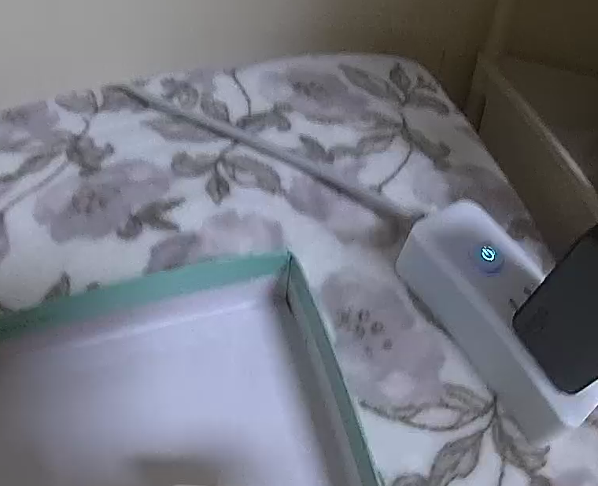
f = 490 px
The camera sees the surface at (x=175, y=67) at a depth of 369 millimetres.
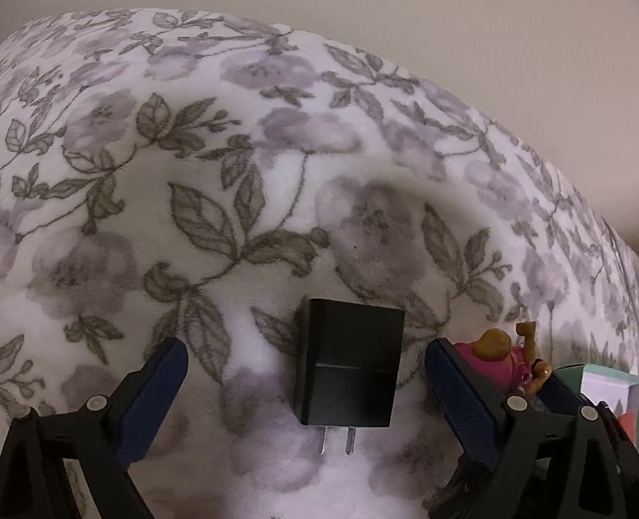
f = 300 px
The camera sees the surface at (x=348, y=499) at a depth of 113 millimetres.
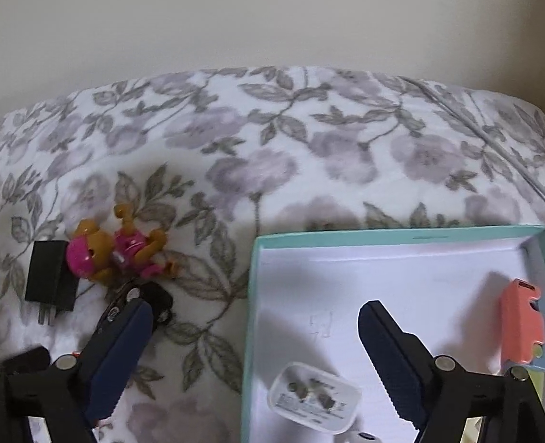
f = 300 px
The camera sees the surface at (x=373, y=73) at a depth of 299 millimetres.
